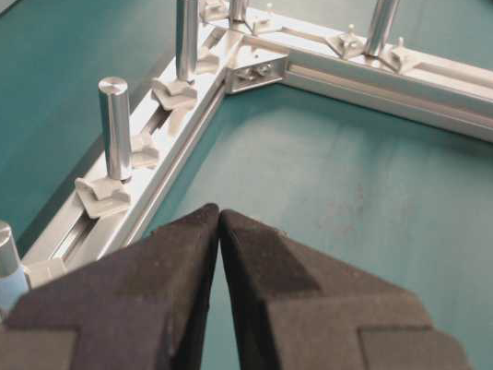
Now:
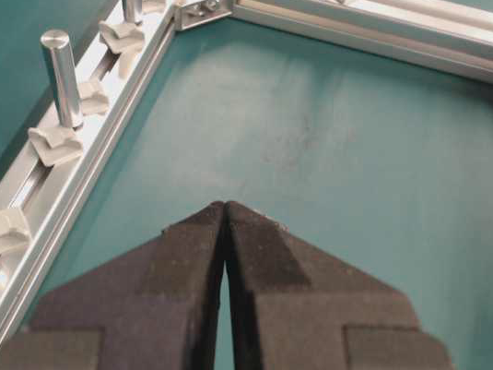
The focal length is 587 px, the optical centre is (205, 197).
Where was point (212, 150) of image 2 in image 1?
[261, 213]
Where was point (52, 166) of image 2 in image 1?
[98, 218]
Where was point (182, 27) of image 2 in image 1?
[232, 90]
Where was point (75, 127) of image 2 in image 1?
[123, 180]
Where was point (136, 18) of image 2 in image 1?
[189, 77]
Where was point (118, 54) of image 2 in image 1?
[169, 111]
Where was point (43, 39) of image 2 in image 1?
[101, 84]
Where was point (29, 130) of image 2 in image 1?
[76, 180]
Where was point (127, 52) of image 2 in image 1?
[179, 109]
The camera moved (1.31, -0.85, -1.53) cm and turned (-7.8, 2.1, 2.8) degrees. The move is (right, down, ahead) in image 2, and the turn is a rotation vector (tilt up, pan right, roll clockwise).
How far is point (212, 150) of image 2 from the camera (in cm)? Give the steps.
Match in image 1: (261, 213)
Lens distortion: small
Without the rotation = (261, 213) rotated by (7.8, -2.1, -2.8) degrees = (238, 131)
Shift in x = 238 − 212 = 26 px
Pixels from centre = 238 − 205 = 33 px
Depth = (focal length × move right − pixels from centre × move ahead) ÷ shift = (587 × 1.31 − 33 × (-1.53)) ÷ 26 = (768.97 − (-50.49)) ÷ 26 = 819.46 ÷ 26 = 31.5 cm
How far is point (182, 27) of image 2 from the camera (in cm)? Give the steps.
Match in image 1: (232, 90)
Lens distortion: small
Without the rotation = (232, 90) rotated by (7.8, -2.1, -2.8) degrees = (204, 4)
Shift in y = 4 − 27 = -23 px
Pixels from centre = 4 − 197 = -193 px
Depth = (focal length × move down − pixels from centre × move ahead) ÷ shift = (587 × (-0.85) − (-193) × (-1.53)) ÷ (-23) = (-498.95 − 295.29) ÷ (-23) = -794.24 ÷ (-23) = 34.5 cm
